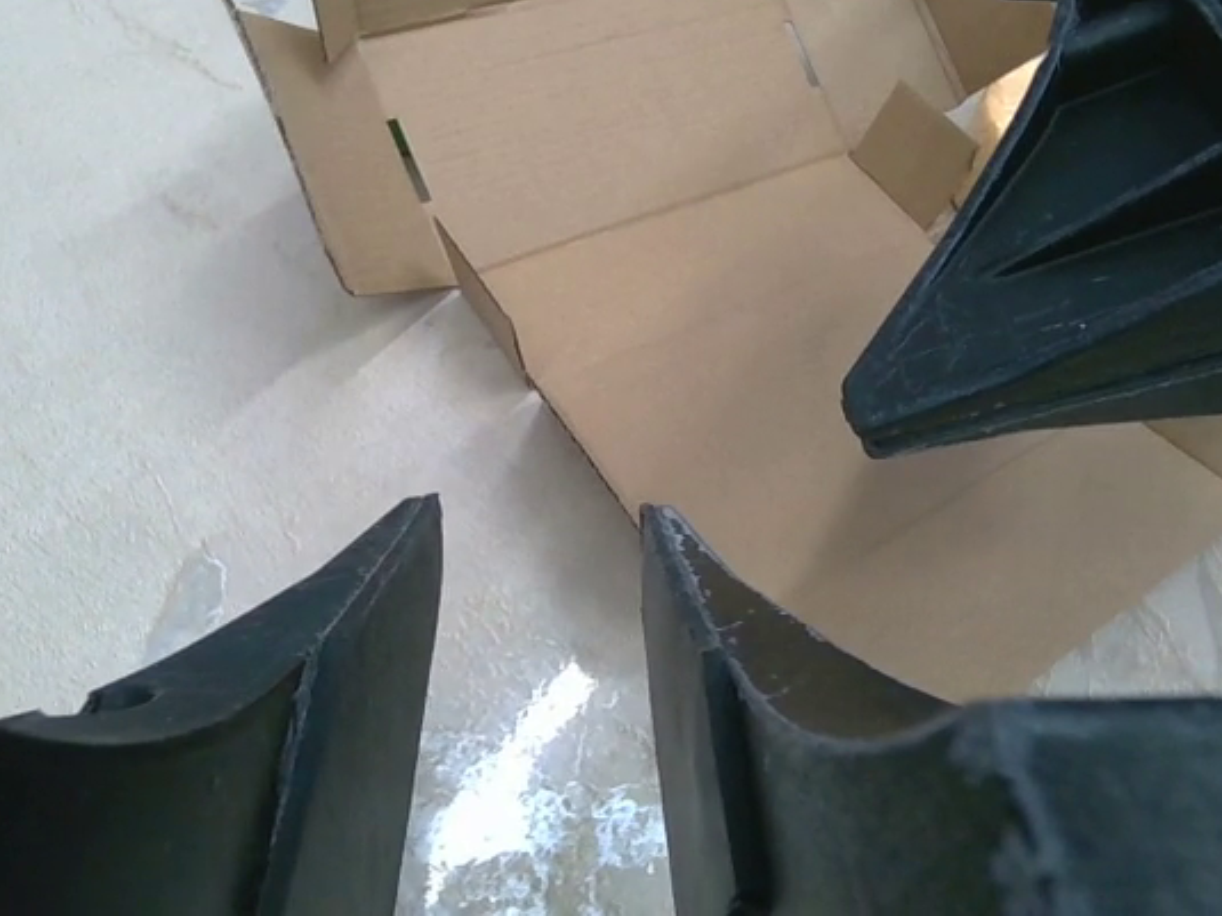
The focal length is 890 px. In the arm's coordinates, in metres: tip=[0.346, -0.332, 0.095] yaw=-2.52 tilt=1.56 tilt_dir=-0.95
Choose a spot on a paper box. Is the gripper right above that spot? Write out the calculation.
Paper box: at (558, 106)
Going straight down, the gripper lands at: (518, 708)
Gap right in the picture ≈ 0.004 m
Gap up in the picture ≈ 0.203 m
Picture right, in the arm's axes = (cos(yaw), sin(yaw)) = (cos(-2.52), sin(-2.52)) = (-0.813, -0.582)
Picture up, in the arm's axes = (-sin(yaw), cos(yaw)) = (0.582, -0.813)
Move = gap right × picture right + gap up × picture up = 0.004 × (-0.813, -0.582) + 0.203 × (0.582, -0.813) = (0.115, -0.167) m
Goal = tip + move = (0.346, -0.332) + (0.115, -0.167) = (0.461, -0.499) m
Distance to move = √(0.115² + (-0.167)²) = 0.203 m
Lined up (within 0.02 m)? 0.203 ≥ 0.02, so no
